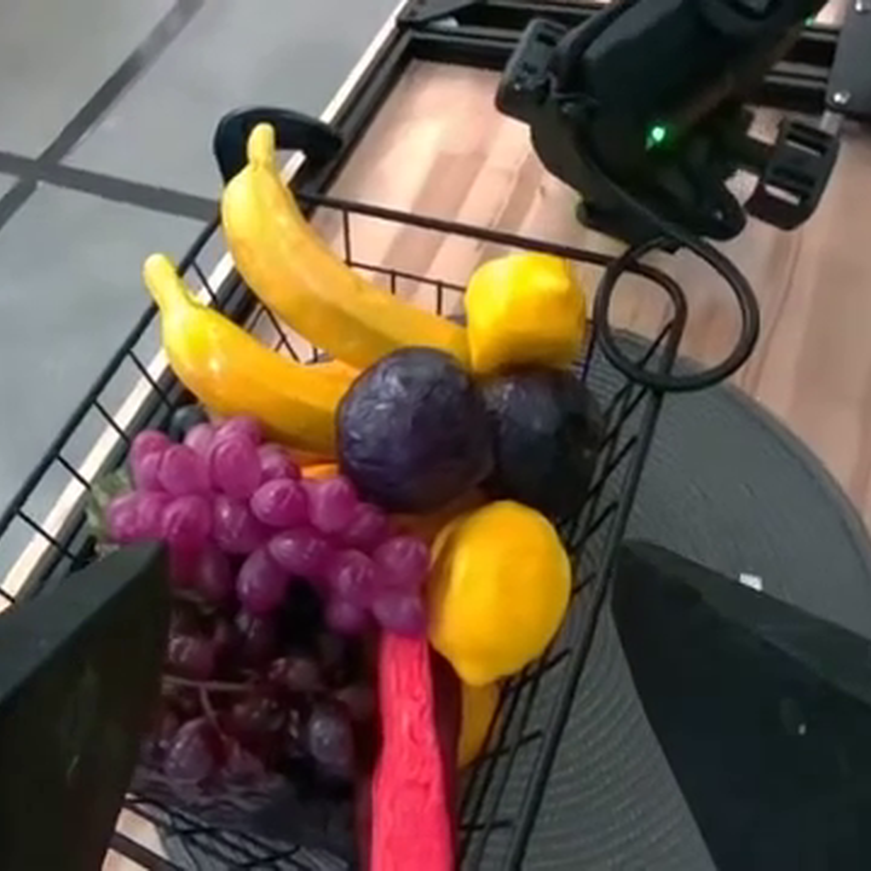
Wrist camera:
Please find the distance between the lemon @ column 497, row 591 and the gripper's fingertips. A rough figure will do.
7 inches
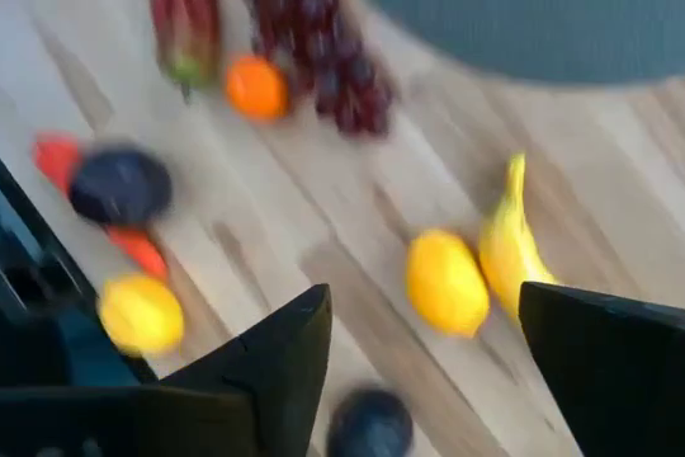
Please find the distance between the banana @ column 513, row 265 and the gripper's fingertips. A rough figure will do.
6 inches
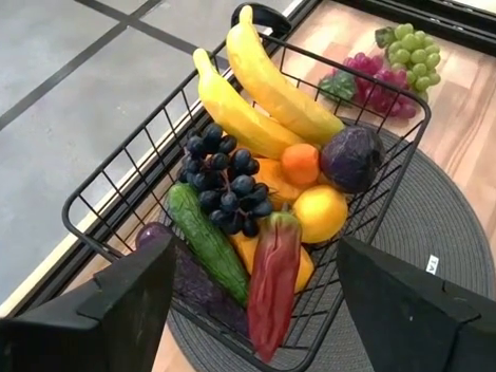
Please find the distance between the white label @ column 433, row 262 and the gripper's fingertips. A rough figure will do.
13 inches
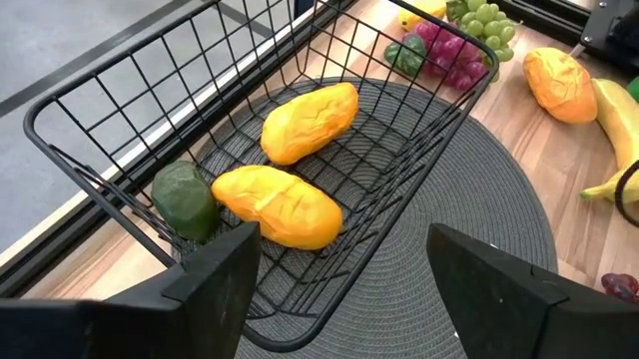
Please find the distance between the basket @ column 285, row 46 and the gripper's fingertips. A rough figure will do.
14 inches
